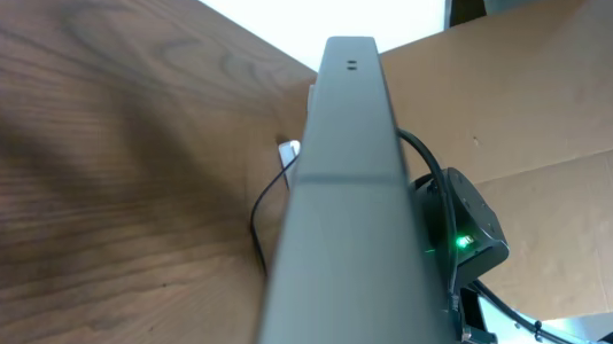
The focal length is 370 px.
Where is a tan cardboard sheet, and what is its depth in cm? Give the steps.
Pixel: (586, 210)
Endpoints: (564, 162), (594, 312)
Span in pixels = √((594 - 564)² + (312 - 162)²) = 153 px
Physical span ≈ 40.2 cm
Depth = focal length · physical span / span in pixels = 370 · 40.2 / 153 = 97.2 cm
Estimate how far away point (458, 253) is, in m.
0.220
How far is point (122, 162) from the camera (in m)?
0.326
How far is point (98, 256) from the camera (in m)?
0.280
